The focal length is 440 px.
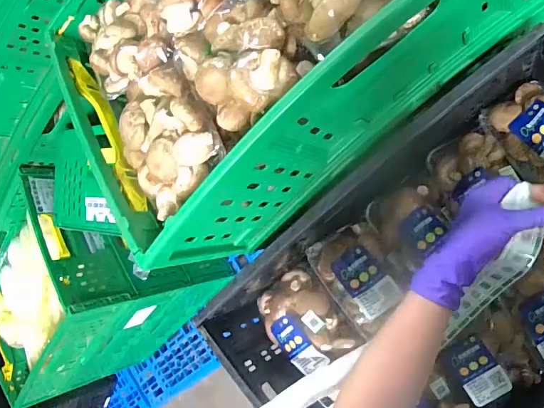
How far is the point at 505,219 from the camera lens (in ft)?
1.214

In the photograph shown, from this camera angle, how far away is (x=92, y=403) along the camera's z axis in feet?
5.177

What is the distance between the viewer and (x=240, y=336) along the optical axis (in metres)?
0.650

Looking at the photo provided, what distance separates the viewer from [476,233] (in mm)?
372

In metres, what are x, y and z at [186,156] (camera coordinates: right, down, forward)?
(-0.080, -0.043, 0.398)

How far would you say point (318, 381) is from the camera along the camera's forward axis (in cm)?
58.2

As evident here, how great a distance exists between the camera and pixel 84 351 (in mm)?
1018

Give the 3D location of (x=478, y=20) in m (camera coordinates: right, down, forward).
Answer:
(0.189, -0.185, 0.369)

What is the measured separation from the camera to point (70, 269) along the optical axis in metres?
0.859

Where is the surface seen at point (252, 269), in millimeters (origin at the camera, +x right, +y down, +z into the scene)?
(-26, 80, 544)

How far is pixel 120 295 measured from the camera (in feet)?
2.997

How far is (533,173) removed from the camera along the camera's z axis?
1.543 ft
